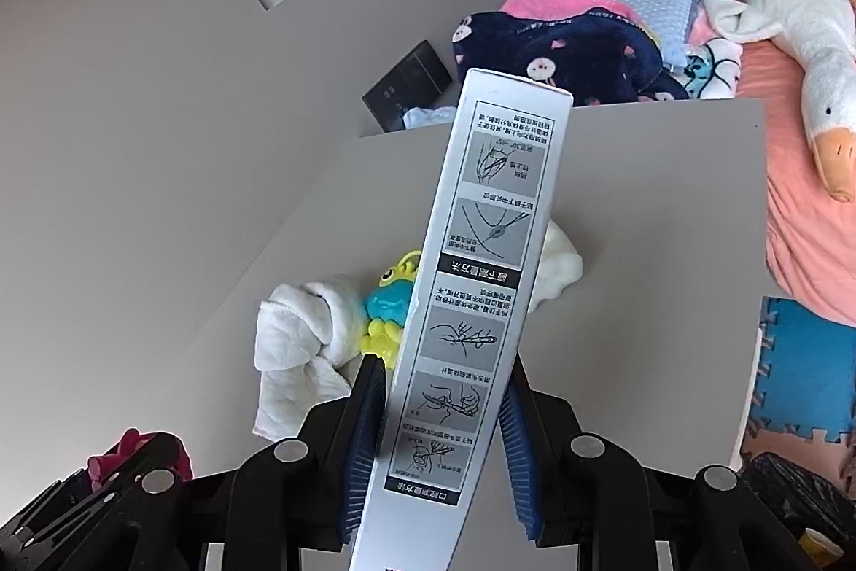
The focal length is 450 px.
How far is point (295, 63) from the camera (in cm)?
51.3
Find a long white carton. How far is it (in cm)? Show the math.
Location: (494, 195)
Endpoints: (405, 326), (516, 352)
Apparent size = √((516 − 405)² + (352 − 326)²) = 114 px
Actual size ≈ 2.6 cm
Depth = focal length × actual size / apparent size = 450 × 2.6 / 114 = 10.3 cm
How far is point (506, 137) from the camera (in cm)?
9.7
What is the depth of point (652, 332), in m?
0.211
